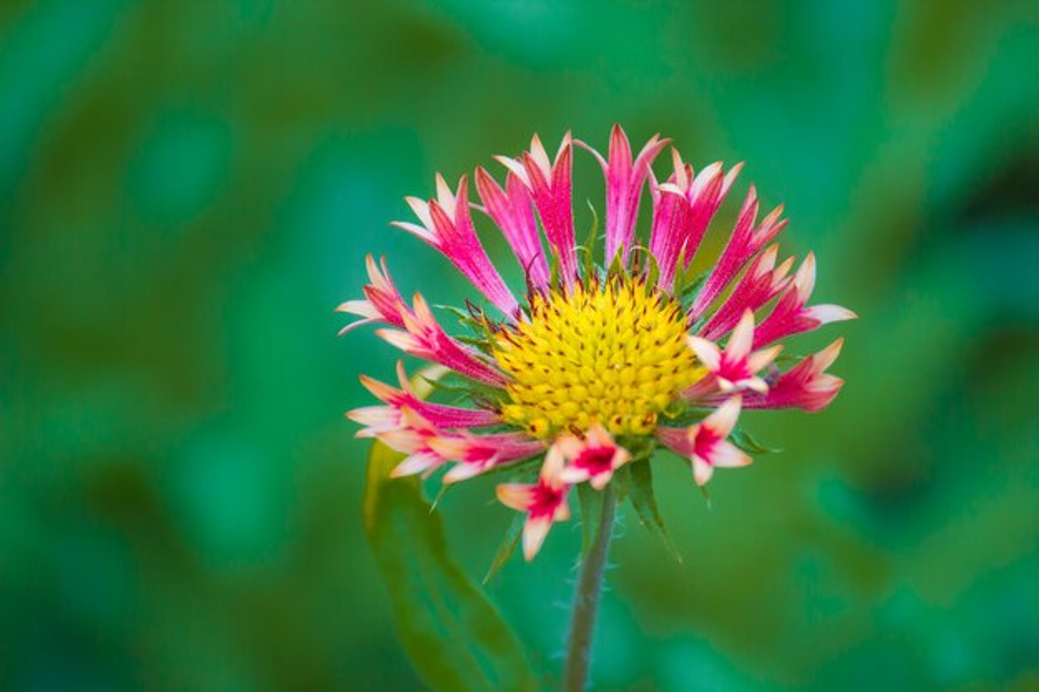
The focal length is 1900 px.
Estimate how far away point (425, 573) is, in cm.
25.6
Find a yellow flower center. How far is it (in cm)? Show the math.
Location: (596, 359)
Edges: (507, 387), (684, 339)
Apparent span = sqrt((684 - 507)**2 + (387 - 339)**2) = 183 px
Physical span ~ 2.3 cm
Distance = focal length * physical span / apparent span = 1900 * 2.3 / 183 = 23.9 cm
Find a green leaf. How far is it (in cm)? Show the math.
Location: (649, 505)
Edges: (633, 463), (678, 561)
Apparent span = sqrt((678 - 633)**2 + (561 - 463)**2) = 108 px
Physical span ~ 1.2 cm
Distance = focal length * physical span / apparent span = 1900 * 1.2 / 108 = 21.1 cm
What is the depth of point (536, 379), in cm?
23.3
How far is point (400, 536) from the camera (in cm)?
25.3
